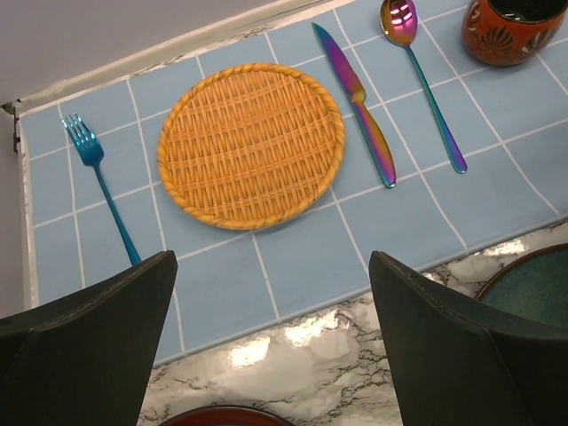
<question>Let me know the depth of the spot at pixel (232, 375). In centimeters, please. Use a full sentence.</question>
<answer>From where the picture was taken, the spot at pixel (232, 375) is about 28.0 cm away.</answer>
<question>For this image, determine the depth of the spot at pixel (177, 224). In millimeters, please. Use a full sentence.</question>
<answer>The estimated depth of the spot at pixel (177, 224) from the camera is 328 mm.</answer>
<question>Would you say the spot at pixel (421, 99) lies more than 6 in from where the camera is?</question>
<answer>yes</answer>
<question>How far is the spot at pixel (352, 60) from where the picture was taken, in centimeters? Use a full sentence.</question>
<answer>From the viewpoint of this photo, the spot at pixel (352, 60) is 37.0 cm away.</answer>
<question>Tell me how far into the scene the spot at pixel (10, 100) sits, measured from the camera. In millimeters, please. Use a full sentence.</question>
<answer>The spot at pixel (10, 100) lies at roughly 432 mm from the camera.</answer>
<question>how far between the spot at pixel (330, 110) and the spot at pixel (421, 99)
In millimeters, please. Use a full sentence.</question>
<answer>The segment joining the spot at pixel (330, 110) and the spot at pixel (421, 99) has a length of 96 mm.</answer>
